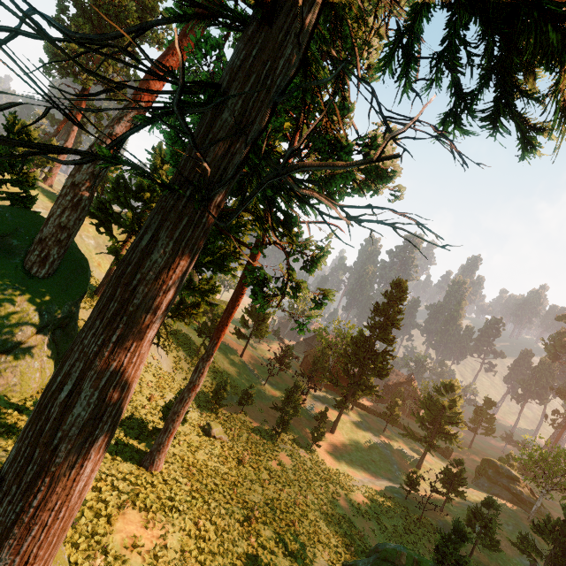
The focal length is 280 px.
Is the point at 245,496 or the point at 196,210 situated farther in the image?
the point at 245,496

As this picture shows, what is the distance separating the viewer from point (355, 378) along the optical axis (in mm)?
42875

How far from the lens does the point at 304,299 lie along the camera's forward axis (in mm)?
77812

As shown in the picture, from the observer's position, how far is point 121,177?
26484 mm

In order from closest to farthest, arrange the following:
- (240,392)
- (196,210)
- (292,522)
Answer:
(196,210) → (292,522) → (240,392)

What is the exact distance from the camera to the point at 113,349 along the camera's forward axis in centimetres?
578

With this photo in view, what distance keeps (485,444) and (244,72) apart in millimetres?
93088

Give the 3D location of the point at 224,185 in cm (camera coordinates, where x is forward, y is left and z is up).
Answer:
(392, 82, 135)

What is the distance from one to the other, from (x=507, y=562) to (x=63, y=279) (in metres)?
45.7

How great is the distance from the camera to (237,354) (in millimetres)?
46031

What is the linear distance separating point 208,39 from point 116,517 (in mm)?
16988

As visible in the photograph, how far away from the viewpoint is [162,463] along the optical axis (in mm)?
15023

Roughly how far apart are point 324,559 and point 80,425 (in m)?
16.9

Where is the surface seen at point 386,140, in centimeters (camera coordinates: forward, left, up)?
(216, -79, 109)

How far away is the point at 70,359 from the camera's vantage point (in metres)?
5.71

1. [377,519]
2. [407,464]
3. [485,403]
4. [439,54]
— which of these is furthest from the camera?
[485,403]

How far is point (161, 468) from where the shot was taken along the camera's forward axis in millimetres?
15039

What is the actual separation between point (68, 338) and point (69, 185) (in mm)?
9083

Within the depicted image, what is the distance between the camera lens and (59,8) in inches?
1594

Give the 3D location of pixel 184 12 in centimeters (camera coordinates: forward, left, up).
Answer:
(634, 221, 605)

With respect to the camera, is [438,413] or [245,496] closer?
[245,496]

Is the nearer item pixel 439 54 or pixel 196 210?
pixel 196 210

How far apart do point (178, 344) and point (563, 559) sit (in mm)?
39676
